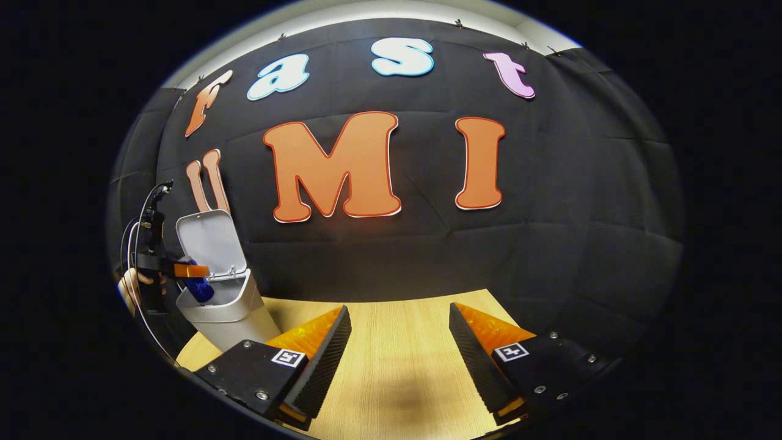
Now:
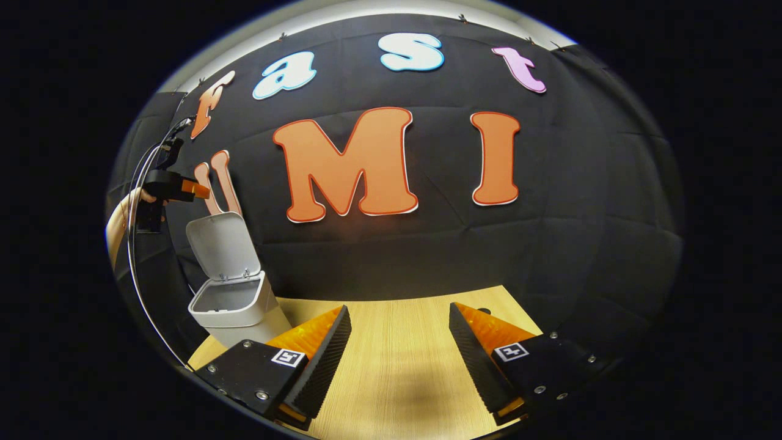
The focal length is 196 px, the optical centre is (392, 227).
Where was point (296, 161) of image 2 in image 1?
[284, 162]
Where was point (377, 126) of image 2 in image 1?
[364, 130]
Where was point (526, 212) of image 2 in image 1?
[510, 217]
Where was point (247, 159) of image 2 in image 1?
[238, 159]
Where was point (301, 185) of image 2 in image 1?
[288, 186]
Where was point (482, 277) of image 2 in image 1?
[465, 281]
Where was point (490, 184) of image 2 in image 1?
[473, 189]
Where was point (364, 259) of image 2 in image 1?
[348, 260]
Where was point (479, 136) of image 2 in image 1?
[463, 141]
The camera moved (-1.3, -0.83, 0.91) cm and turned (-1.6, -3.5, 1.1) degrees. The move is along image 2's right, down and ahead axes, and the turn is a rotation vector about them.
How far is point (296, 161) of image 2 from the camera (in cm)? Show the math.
In image 1: (284, 162)
Lens distortion: too large to triangulate
Depth ≈ 44.7 cm
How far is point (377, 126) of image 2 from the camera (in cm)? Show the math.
In image 1: (364, 130)
Lens distortion: too large to triangulate
Depth ≈ 41.4 cm
